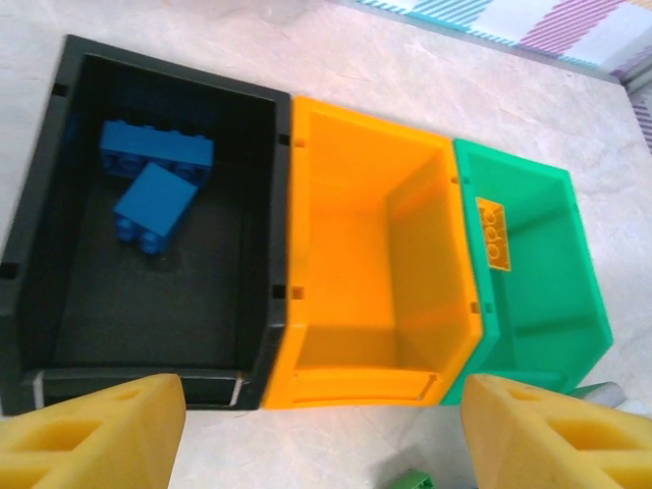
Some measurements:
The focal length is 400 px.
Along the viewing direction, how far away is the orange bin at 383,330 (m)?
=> 0.298 metres.
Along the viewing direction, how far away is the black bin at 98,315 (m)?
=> 0.231 metres.
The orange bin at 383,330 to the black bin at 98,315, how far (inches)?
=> 7.5 inches.
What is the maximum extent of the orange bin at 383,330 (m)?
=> 0.181 metres.
